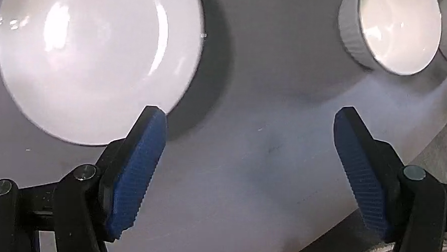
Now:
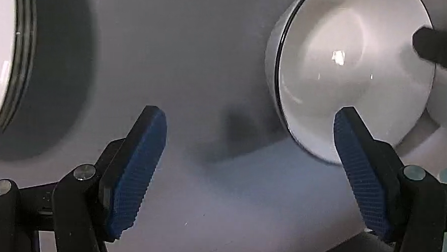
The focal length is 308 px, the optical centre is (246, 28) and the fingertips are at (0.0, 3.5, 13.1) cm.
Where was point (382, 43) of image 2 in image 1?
[404, 10]
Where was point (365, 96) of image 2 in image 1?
[396, 49]
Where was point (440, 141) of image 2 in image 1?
out of view
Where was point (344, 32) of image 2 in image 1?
[379, 7]
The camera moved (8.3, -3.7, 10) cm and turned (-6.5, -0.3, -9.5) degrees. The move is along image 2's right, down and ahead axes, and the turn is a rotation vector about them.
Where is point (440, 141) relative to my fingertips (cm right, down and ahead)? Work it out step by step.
Match in image 1: out of view, so can't triangulate
Depth by eye ≈ 24.2 cm
Right of the camera ≈ 18.8 cm
Down from the camera ≈ 11.0 cm
From the fingertips = (right, down, depth) - fingertips = (18.8, 11.0, 24.2) - (0.0, 3.5, 13.1) = (18.8, 7.5, 11.1) cm
Between the fingers? no
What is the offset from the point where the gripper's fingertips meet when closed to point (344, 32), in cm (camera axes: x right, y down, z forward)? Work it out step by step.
Match in image 1: (379, 7)
Lens distortion: too large to triangulate
Depth by eye ≈ 20.7 cm
Right of the camera ≈ 6.8 cm
Down from the camera ≈ 0.3 cm
From the fingertips = (right, down, depth) - fingertips = (6.8, 0.3, 20.7) - (0.0, 3.5, 13.1) = (6.8, -3.2, 7.6) cm
Between the fingers? no
